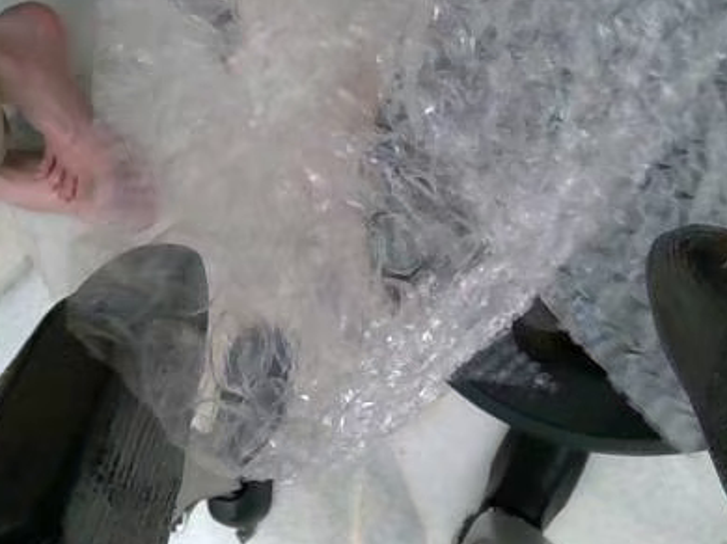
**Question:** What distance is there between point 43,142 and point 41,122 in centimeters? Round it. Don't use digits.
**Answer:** nine centimetres

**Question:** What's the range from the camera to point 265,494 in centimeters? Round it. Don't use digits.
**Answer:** seventy-eight centimetres

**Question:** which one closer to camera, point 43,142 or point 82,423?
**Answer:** point 82,423

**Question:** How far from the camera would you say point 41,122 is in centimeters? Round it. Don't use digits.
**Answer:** seventy-nine centimetres

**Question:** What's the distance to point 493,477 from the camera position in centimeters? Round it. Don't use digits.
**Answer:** seventy-one centimetres

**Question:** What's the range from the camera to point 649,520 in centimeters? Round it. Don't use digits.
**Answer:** sixty-seven centimetres

